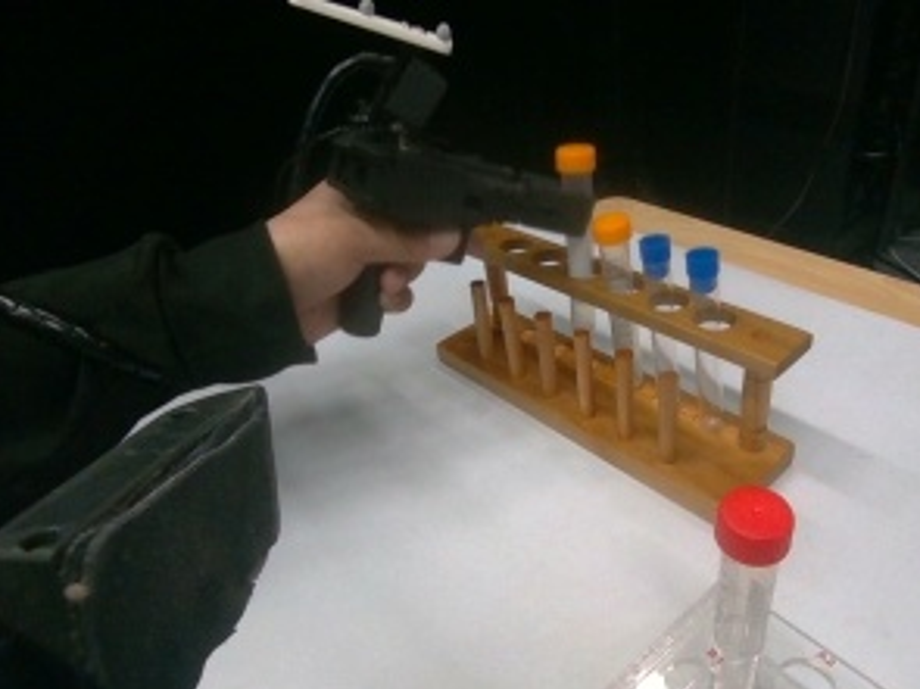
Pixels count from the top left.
Query: Is the red cap near x=753, y=519 or is the long wooden tube rack near x=631, y=413 the farther one from the camera?
Result: the long wooden tube rack
Query: How much jaw opening does the red cap near x=753, y=519 require? I need it in inches.
Result: 0.8 in
